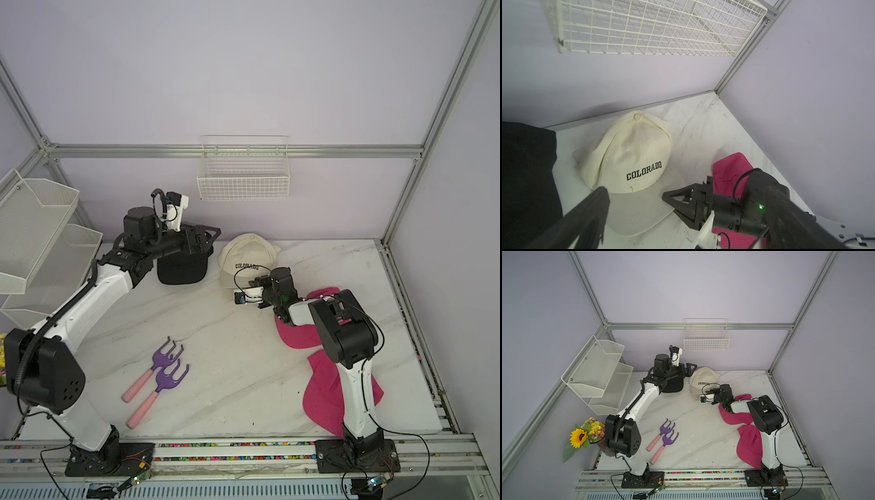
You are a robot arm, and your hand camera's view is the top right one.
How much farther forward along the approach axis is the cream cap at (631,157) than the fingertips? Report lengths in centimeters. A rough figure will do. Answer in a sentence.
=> The cream cap at (631,157) lies ahead of the gripper tips, along the gripper axis, by 20 cm.
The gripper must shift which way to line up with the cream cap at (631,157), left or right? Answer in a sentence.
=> Relative to the gripper, the cream cap at (631,157) is on the left.
